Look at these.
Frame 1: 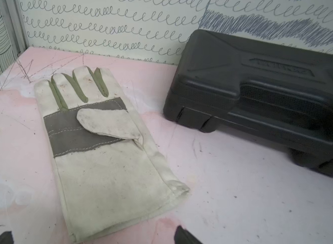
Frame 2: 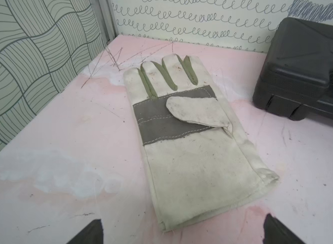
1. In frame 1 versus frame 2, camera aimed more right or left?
right
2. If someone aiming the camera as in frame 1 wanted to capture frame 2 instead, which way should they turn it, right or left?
left
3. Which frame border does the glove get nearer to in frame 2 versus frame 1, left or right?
right
